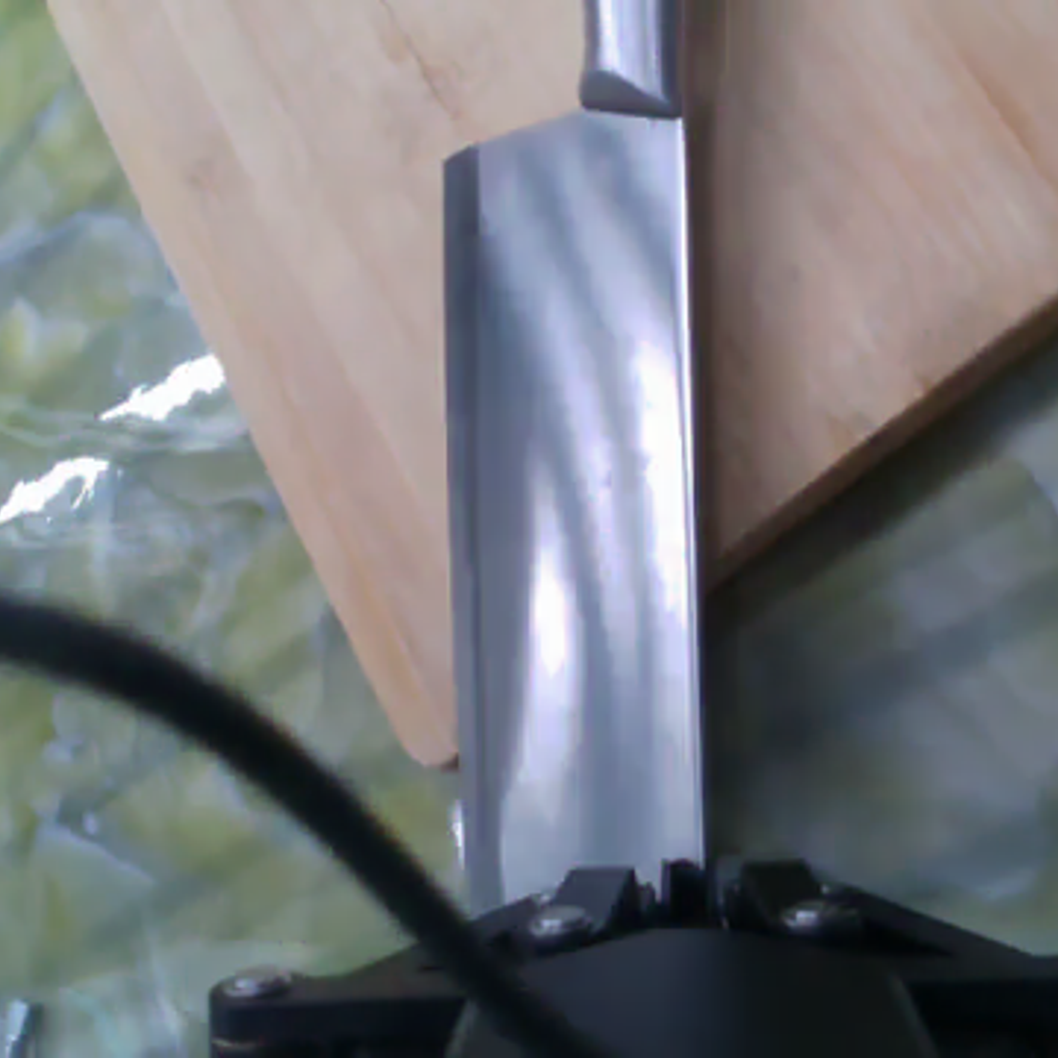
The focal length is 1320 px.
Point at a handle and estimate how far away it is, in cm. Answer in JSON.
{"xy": [630, 72], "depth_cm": 25.4}
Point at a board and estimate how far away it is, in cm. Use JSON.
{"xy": [971, 148], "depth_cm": 25.3}
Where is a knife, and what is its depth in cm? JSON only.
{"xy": [565, 192], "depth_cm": 25.3}
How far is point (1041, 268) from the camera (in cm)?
24.6
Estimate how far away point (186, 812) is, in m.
0.388
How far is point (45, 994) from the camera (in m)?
0.420
